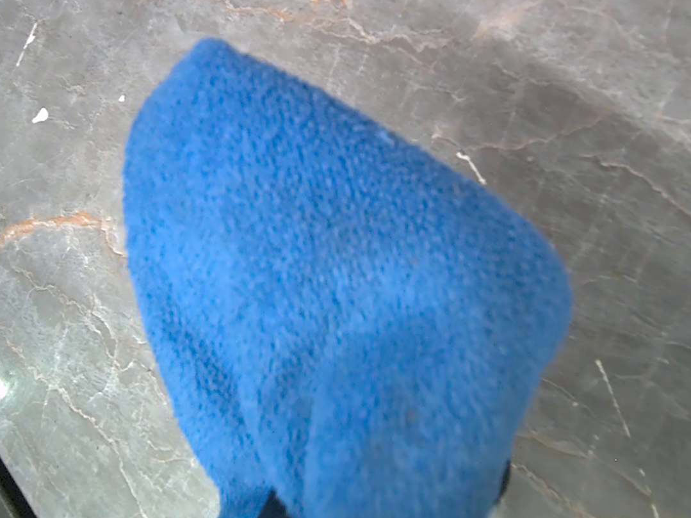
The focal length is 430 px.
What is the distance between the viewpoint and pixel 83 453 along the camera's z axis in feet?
0.717

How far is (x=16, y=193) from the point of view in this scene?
0.243 m

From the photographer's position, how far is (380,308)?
71 millimetres

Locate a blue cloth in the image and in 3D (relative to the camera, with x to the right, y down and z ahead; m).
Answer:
(338, 276), at (-0.001, 0.003, 0.072)

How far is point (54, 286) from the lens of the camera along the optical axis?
0.230 m

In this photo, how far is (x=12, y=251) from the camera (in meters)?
0.241

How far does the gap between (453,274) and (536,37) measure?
0.135m

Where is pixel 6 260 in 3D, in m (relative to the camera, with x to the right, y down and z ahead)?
(-0.185, 0.000, 0.243)

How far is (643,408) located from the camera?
143mm

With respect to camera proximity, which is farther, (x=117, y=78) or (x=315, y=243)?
(x=117, y=78)

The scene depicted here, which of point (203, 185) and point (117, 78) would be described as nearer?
point (203, 185)

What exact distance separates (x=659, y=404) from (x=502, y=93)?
0.115m

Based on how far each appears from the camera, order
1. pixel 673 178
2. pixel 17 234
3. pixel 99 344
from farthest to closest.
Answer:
1. pixel 17 234
2. pixel 99 344
3. pixel 673 178

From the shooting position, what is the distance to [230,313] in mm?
80

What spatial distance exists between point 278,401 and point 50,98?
247mm

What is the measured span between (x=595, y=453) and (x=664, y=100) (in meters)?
0.117

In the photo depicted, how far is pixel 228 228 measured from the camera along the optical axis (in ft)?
0.253

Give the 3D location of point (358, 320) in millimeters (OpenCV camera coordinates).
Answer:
(2, 9, 72)
